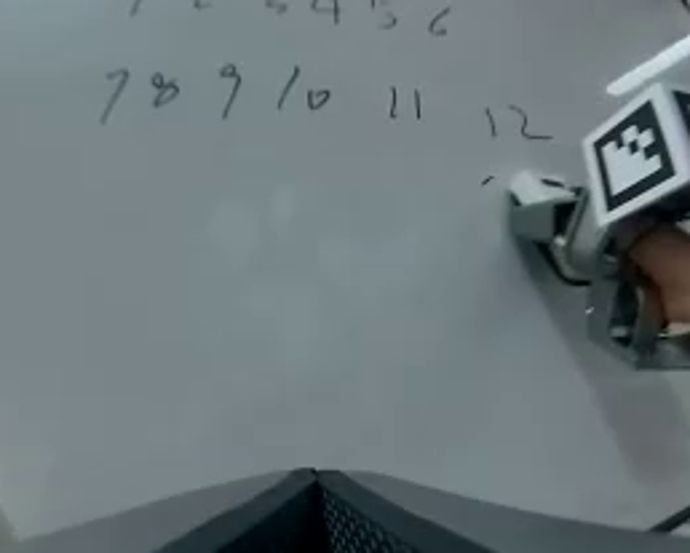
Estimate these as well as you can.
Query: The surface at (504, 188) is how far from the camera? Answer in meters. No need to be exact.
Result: 0.36 m
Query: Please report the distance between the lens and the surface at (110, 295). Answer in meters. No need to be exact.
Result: 0.26 m
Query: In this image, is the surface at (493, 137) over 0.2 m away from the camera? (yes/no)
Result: Yes
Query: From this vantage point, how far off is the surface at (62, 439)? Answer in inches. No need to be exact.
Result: 9 in
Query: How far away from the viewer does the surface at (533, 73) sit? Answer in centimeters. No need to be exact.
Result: 41 cm
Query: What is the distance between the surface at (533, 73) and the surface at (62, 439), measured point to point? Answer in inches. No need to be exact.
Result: 22 in
